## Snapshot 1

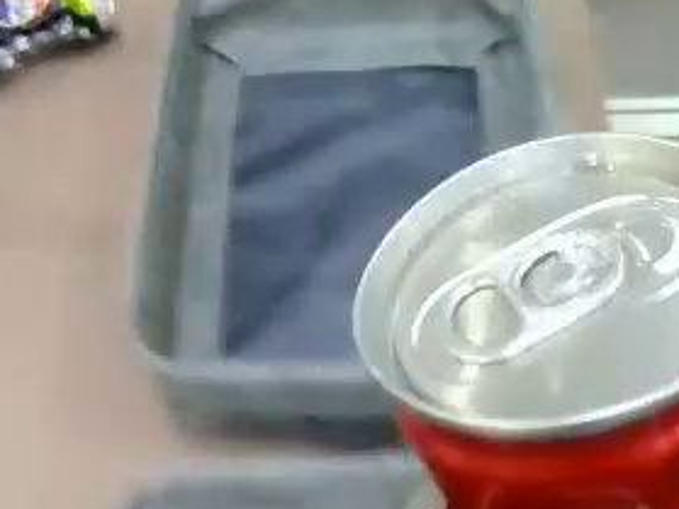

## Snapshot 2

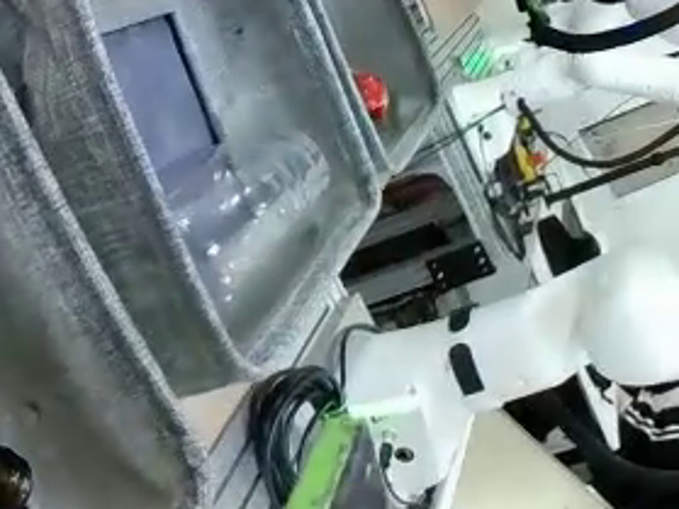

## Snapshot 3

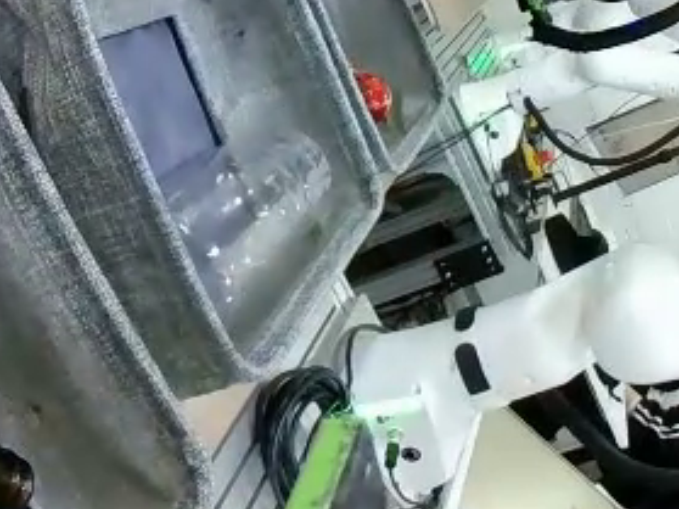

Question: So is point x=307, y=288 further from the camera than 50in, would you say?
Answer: No.

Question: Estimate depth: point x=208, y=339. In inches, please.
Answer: 15.5

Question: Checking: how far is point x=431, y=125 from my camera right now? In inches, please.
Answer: 32.6

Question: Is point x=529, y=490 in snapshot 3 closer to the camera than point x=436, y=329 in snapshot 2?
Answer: No.

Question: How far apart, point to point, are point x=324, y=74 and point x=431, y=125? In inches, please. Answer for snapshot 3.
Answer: 9.0

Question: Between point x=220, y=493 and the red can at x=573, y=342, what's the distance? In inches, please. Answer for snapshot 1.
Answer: 12.7

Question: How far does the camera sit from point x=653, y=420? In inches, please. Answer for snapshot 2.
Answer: 98.8

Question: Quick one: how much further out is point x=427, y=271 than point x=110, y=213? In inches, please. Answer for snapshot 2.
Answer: 69.4

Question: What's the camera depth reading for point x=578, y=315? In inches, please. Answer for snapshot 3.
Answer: 35.1

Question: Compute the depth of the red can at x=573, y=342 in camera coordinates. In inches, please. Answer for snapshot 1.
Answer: 3.7

